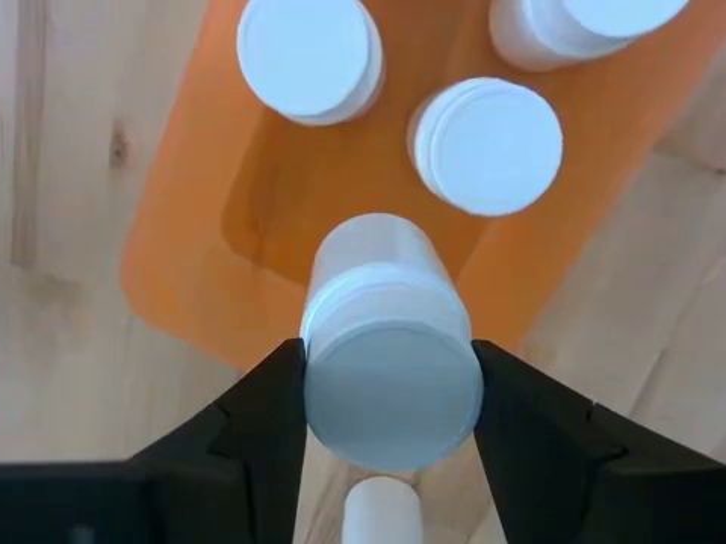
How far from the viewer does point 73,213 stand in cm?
25.1

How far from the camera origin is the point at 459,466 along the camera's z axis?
0.947 ft

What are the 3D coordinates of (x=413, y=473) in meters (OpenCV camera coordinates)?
(0.029, 0.119, 0.287)

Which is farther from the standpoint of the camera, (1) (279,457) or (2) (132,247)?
(2) (132,247)

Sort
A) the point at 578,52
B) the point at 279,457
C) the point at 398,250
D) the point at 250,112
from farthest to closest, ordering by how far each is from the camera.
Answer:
the point at 250,112
the point at 578,52
the point at 398,250
the point at 279,457

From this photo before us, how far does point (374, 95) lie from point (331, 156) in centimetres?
5.4

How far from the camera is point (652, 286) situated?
0.832ft

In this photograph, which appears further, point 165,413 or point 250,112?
point 165,413

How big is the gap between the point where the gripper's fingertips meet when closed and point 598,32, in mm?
113

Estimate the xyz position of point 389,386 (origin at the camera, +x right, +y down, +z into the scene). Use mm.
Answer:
(5, 22, 93)

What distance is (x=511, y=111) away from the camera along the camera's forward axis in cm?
14.3

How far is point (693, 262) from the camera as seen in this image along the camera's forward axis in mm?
249

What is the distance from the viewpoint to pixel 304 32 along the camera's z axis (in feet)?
0.490

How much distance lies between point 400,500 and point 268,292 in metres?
0.127

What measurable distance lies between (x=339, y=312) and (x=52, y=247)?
0.228 metres

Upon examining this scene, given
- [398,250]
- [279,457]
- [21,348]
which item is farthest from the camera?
[21,348]

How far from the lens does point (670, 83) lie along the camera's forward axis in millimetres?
226

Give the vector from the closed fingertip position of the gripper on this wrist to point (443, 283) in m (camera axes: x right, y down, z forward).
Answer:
(0.013, -0.018, 0.001)

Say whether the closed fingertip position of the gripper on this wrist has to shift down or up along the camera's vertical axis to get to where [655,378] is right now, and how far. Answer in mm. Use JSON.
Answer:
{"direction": "down", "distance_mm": 38}

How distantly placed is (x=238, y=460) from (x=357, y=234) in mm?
86

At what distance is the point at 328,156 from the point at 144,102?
0.308ft

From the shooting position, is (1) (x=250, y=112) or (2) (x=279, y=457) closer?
(2) (x=279, y=457)

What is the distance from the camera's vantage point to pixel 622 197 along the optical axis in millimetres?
241

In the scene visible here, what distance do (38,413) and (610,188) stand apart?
344 mm

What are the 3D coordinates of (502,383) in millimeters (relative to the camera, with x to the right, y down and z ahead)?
(24, 19, 86)

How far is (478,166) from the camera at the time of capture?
0.149 metres

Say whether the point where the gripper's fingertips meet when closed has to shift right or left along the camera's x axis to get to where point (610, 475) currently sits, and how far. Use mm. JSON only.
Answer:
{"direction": "right", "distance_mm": 23}
